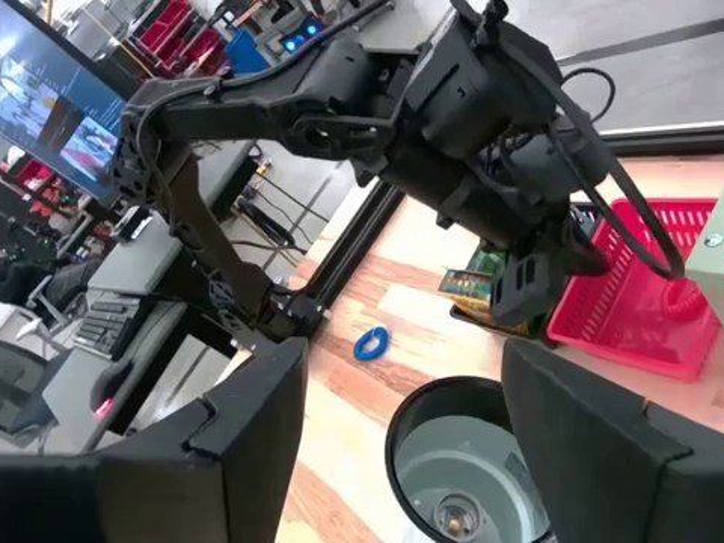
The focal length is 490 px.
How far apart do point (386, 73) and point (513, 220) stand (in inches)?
5.46

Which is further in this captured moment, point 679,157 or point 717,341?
point 679,157

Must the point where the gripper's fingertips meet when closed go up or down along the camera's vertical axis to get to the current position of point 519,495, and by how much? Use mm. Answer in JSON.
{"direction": "down", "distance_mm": 142}

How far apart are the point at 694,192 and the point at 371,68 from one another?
0.353 meters

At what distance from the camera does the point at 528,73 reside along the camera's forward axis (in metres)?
0.272

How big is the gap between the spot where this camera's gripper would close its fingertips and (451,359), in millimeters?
463

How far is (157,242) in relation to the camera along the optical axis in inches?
48.10

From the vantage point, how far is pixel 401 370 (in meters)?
0.597

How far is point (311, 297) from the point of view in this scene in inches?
31.89

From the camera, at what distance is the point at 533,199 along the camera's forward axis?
34.1 cm

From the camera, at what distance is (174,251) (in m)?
1.083

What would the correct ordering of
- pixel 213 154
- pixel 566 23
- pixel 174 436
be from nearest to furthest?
pixel 174 436, pixel 213 154, pixel 566 23

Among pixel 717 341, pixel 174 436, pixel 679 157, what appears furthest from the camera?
pixel 679 157

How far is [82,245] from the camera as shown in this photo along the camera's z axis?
132.17 inches

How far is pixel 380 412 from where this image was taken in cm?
57.9

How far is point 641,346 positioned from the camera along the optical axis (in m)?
0.416

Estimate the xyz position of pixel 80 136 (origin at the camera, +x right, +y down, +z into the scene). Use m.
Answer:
(-0.622, -0.298, 1.073)

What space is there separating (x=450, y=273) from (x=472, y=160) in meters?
0.168

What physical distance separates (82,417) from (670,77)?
2140 millimetres

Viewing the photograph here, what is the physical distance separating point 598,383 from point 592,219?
1.495 feet

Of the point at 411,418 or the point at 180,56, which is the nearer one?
the point at 411,418

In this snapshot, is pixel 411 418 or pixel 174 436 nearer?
pixel 174 436

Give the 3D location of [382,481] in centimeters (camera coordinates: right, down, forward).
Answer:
(2.2, 22.4, 51.9)

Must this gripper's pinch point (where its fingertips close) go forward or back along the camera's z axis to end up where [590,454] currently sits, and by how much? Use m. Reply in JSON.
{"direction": "back", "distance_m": 0.037}

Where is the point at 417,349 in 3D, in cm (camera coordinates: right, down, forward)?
(6.8, 9.5, 60.2)

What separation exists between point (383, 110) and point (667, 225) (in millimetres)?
285

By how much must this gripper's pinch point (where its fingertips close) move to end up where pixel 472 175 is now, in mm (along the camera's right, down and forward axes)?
(67, -86, 232)
